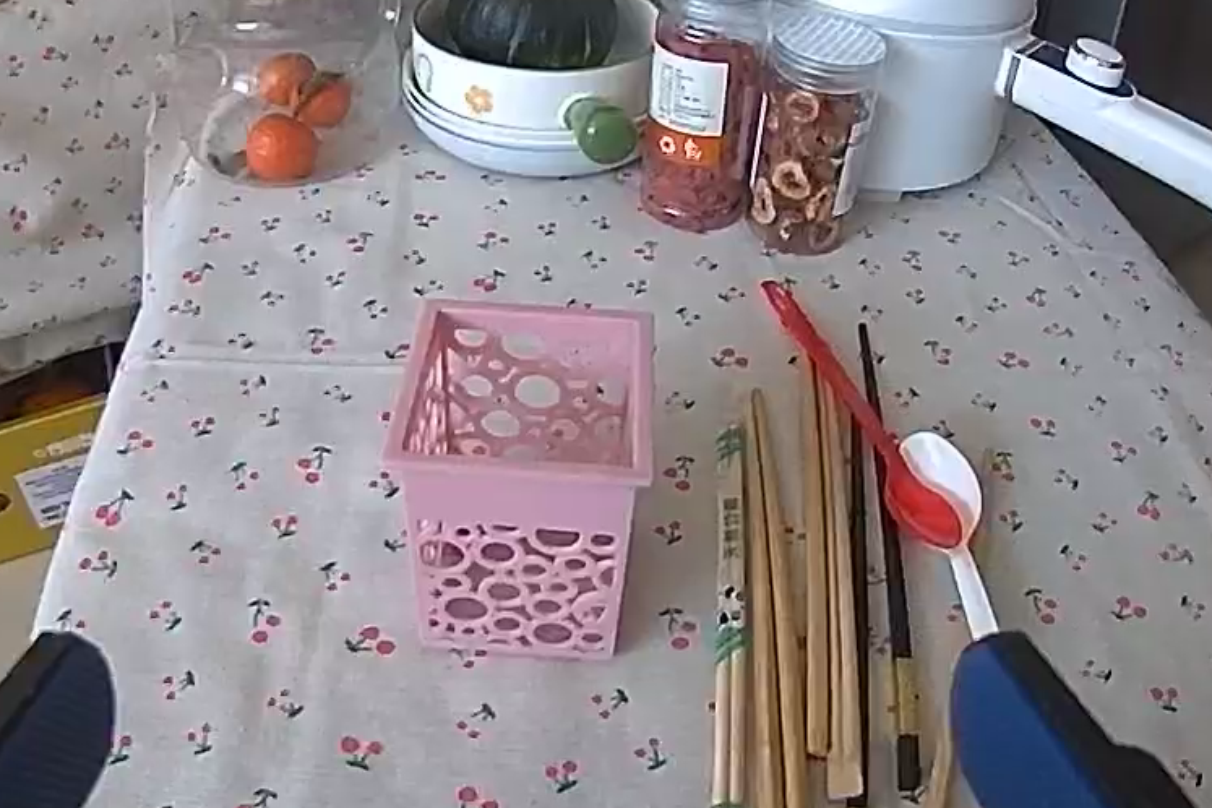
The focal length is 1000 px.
Pulling the red spoon @ (927, 515) toward the side edge of the photo it's farthest from: right or left?

left

If every pixel's x were replaced by width minus x, which side would the red spoon @ (927, 515) land on, right or left?

left

